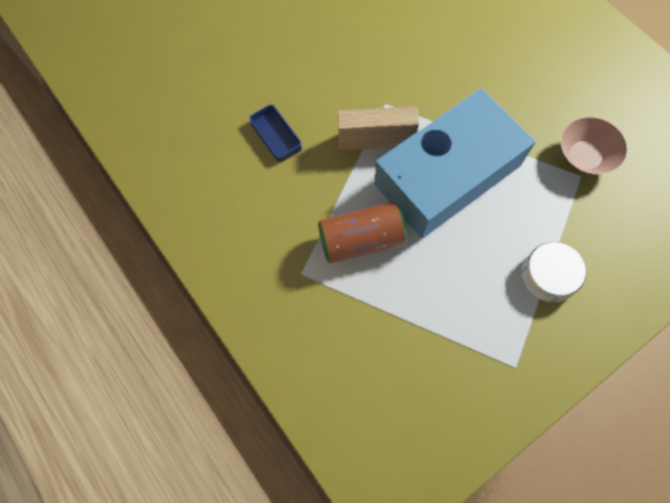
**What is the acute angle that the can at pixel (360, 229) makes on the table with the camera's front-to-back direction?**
79°

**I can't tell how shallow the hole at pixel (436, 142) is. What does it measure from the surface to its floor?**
54 millimeters

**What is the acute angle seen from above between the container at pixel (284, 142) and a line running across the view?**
56°

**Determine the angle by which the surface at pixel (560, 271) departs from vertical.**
90°

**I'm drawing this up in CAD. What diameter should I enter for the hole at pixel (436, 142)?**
46 millimeters

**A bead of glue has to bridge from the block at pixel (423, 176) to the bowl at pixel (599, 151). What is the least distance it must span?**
53 millimeters

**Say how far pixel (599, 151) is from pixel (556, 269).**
235 millimeters

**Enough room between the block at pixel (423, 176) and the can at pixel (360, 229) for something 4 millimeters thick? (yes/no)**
yes

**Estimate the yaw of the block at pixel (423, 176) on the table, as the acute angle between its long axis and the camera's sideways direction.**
37°

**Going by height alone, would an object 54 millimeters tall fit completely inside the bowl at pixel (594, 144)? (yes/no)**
no

